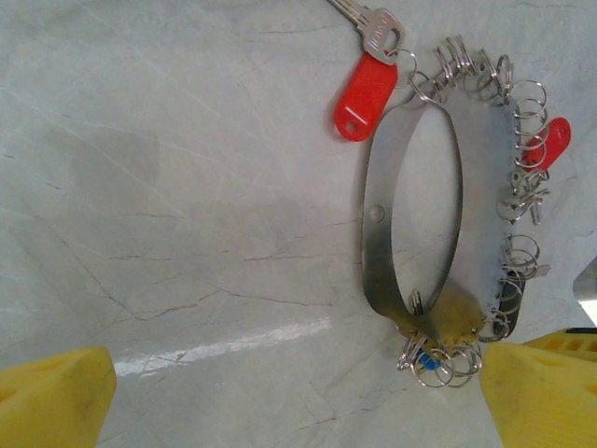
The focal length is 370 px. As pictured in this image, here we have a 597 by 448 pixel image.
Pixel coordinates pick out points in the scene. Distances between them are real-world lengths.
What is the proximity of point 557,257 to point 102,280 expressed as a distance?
0.974 ft

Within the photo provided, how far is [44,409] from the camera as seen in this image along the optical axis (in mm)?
69

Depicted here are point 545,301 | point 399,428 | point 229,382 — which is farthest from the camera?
point 545,301

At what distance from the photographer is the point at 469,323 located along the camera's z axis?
0.233m

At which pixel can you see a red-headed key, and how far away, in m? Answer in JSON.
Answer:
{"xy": [365, 94], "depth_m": 0.172}

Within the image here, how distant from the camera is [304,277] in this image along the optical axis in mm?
179

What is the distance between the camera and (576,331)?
0.207 metres

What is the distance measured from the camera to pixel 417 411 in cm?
23.0

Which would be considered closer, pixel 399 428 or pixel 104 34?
pixel 104 34

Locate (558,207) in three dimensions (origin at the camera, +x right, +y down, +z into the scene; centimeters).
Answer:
(18.9, -1.2, 25.8)

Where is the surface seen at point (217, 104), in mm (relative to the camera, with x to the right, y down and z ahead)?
(-31, -49, 149)

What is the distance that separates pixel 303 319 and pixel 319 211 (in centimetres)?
5.5

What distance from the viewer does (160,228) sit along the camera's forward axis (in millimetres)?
148

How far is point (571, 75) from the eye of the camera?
241 mm

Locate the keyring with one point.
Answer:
[376,213]

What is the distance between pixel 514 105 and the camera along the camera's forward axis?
222 mm

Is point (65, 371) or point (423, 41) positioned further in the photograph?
point (423, 41)

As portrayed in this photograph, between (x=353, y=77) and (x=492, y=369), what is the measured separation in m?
0.135

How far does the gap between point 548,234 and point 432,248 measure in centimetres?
11.0
